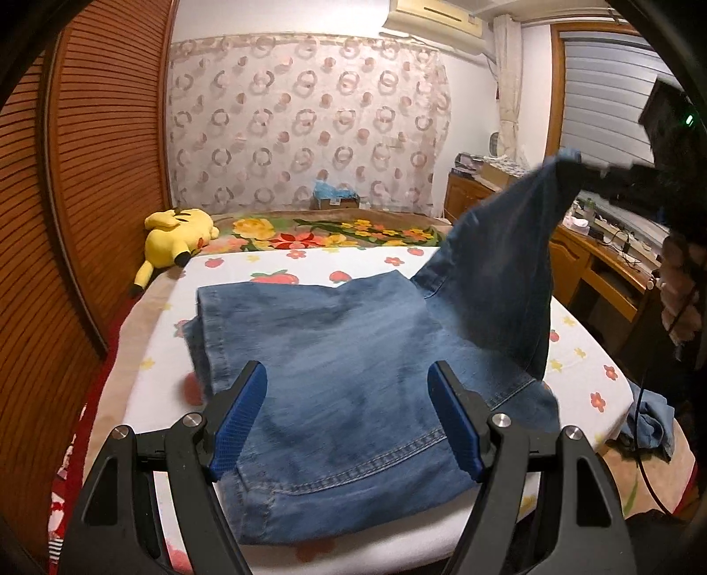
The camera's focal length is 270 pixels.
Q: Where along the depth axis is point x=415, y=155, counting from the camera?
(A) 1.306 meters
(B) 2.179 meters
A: B
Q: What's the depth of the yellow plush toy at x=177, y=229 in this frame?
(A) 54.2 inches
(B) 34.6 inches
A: B
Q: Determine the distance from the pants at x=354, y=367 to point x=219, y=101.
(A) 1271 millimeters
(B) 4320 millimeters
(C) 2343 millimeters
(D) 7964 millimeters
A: C
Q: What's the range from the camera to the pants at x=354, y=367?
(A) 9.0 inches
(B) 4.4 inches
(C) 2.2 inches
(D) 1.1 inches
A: A
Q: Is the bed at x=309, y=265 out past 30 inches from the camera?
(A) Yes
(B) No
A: B
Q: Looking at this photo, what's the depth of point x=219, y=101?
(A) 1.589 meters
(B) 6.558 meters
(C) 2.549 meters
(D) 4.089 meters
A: A
